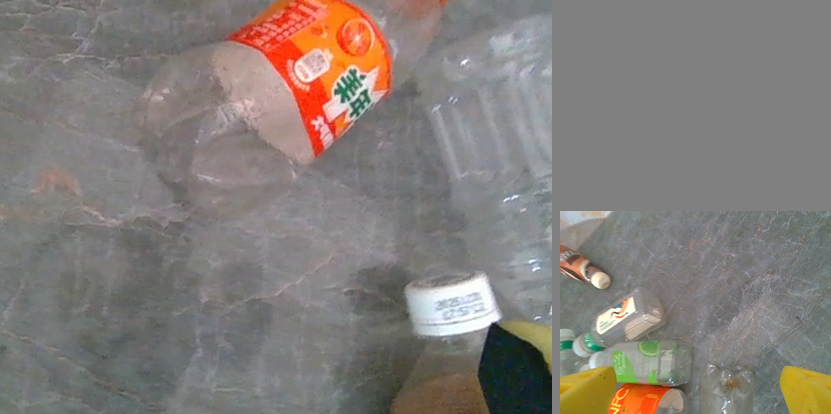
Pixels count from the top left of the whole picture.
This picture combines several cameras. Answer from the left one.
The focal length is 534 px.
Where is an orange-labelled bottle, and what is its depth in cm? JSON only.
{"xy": [307, 76], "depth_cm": 18.3}
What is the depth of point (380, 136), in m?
0.242
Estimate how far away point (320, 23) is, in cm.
18.9
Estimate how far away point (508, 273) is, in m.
0.195
